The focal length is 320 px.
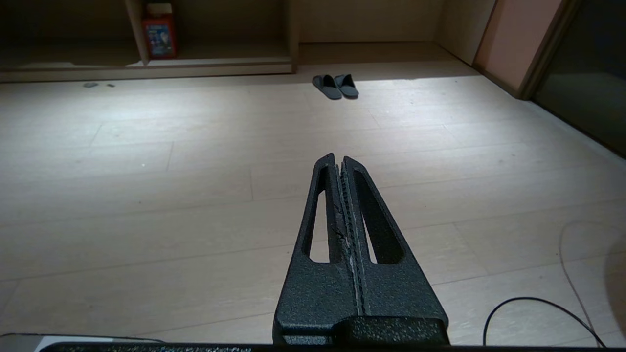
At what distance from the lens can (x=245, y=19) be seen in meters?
2.058

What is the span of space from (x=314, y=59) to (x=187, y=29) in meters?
0.838

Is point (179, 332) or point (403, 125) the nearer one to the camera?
point (179, 332)

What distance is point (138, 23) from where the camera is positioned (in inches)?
61.88

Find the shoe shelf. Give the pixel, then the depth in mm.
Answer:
(220, 51), 1874 mm

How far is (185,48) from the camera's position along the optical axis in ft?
6.166

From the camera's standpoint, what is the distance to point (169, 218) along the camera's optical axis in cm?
95.8

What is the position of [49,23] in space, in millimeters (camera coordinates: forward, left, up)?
(1843, 1561, 890)

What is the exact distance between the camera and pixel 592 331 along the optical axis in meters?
0.748

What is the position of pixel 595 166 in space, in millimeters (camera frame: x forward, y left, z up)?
(1284, -1162, 32)

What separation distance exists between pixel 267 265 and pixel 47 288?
53.7cm

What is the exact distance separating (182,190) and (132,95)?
0.807 metres

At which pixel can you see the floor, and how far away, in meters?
(195, 171), 1.131 meters

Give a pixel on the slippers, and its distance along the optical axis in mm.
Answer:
(332,88), 1716 mm

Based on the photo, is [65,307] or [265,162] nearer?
[65,307]

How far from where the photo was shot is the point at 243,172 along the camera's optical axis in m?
1.147

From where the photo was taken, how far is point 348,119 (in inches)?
58.73

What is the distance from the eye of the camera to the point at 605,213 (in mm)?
1072

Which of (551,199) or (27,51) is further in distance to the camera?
(27,51)

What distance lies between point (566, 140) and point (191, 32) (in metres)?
2.185
